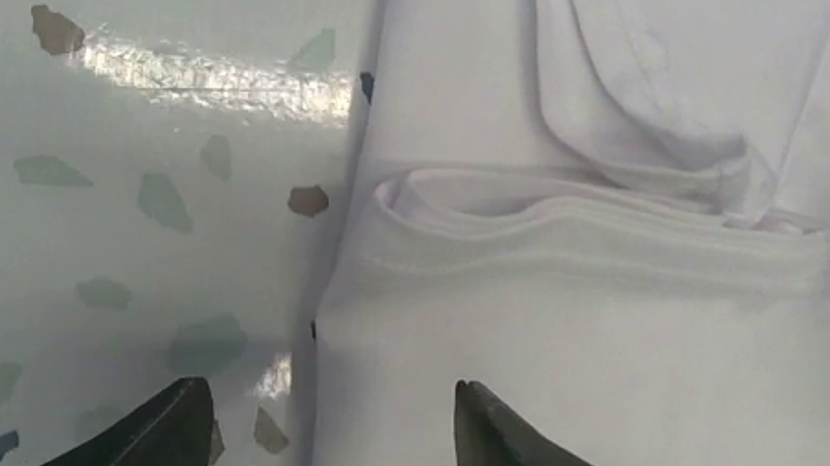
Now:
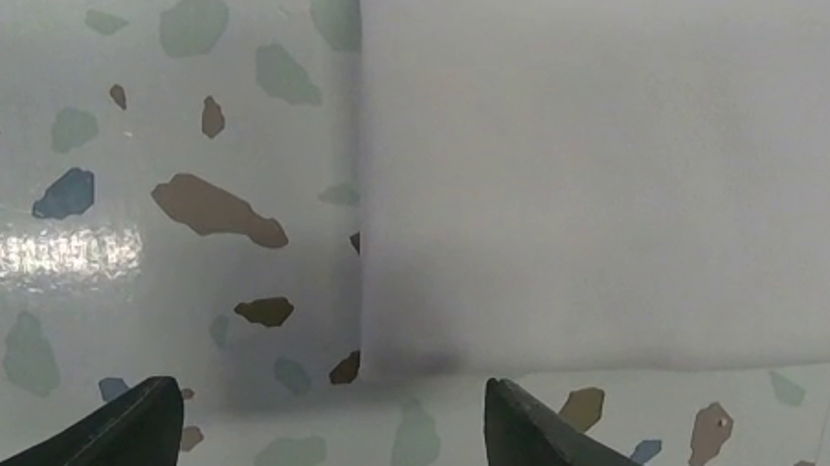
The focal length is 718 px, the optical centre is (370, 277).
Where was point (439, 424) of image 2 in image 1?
out of view
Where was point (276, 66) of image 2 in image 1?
out of view
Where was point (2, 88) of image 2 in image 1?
out of view
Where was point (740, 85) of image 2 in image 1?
out of view
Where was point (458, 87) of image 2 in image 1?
out of view
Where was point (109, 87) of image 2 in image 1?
out of view
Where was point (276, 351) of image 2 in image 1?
out of view
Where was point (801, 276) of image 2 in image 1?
out of view
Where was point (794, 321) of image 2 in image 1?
out of view
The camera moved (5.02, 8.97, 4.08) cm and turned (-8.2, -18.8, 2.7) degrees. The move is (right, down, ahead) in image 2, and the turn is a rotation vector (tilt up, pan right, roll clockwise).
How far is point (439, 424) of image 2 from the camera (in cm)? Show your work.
In image 1: out of view, so can't triangulate
Depth by eye ≈ 18.6 cm
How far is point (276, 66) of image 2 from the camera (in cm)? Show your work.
In image 1: out of view, so can't triangulate
Depth by eye ≈ 15.4 cm
